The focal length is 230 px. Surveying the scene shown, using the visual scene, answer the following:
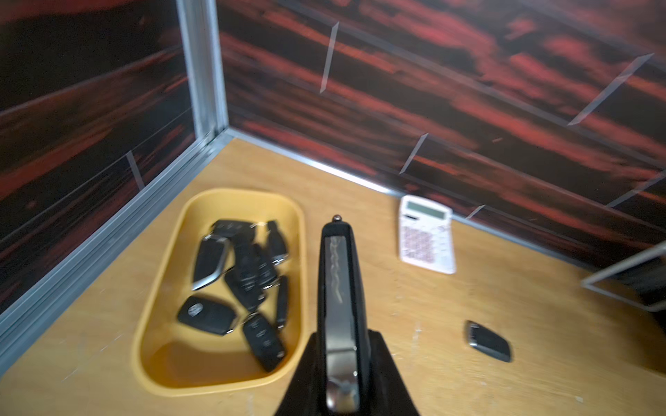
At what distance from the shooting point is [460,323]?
41.0 cm

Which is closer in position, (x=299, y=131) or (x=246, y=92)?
(x=246, y=92)

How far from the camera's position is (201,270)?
0.321m

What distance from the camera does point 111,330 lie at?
0.270 m

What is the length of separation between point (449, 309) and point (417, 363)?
118 mm

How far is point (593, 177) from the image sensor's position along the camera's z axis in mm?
491

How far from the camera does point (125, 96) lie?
1.176ft

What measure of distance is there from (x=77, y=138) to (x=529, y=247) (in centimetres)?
90.9

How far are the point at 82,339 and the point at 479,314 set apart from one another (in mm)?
574

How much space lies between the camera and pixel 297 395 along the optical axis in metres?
0.059

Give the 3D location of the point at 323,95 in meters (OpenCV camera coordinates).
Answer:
(-0.036, -0.216, 0.469)

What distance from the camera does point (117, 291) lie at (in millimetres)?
295

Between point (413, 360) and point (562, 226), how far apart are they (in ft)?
1.785

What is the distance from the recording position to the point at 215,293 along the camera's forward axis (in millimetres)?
323

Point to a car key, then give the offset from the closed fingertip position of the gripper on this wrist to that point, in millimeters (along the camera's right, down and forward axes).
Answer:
[282, 302], offset (-81, 70, 229)

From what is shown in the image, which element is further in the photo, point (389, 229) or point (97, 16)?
point (389, 229)

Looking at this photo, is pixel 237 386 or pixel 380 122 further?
pixel 380 122

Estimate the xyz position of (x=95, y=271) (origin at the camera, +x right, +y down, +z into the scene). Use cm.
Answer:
(-32.6, 7.5, 30.9)
